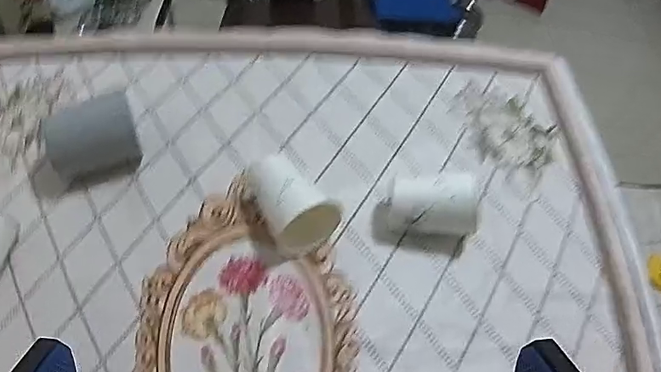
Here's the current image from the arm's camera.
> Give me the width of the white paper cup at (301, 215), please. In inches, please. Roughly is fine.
2
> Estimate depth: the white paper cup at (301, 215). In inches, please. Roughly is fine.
20
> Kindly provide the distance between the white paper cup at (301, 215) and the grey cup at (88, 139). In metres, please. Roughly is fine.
0.25
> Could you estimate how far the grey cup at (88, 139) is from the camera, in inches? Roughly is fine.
21
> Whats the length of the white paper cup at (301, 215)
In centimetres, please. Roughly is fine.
10
